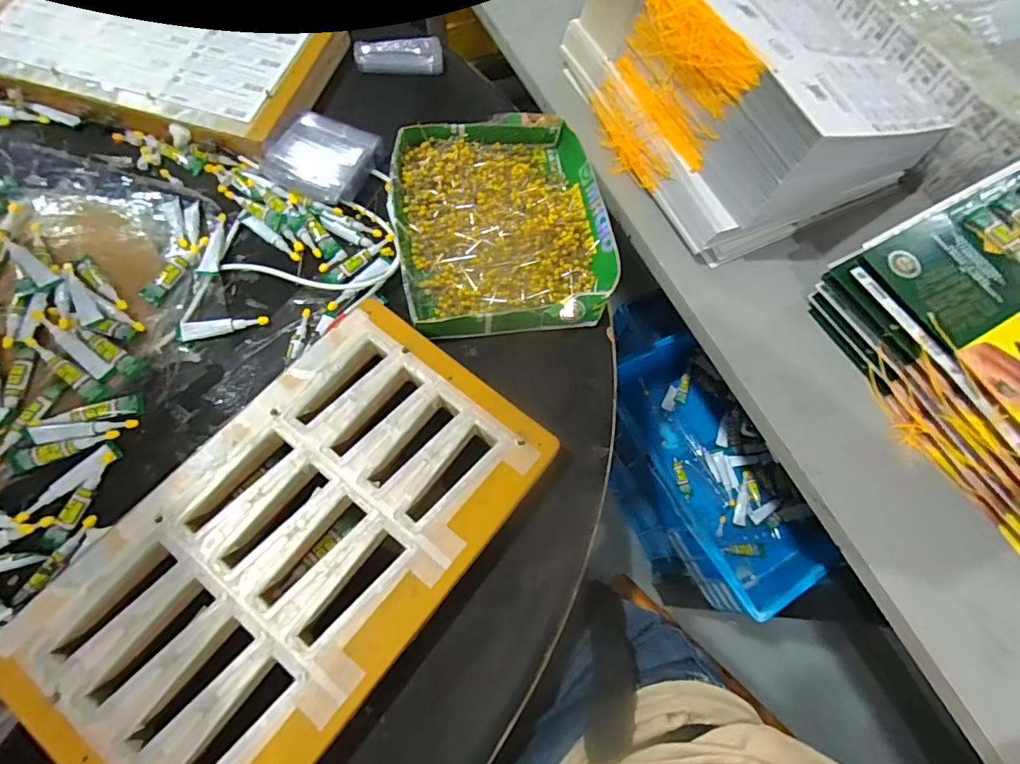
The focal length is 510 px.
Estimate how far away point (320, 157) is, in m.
0.56
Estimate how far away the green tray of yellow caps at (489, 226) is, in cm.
54.9
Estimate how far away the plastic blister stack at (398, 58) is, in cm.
66.5
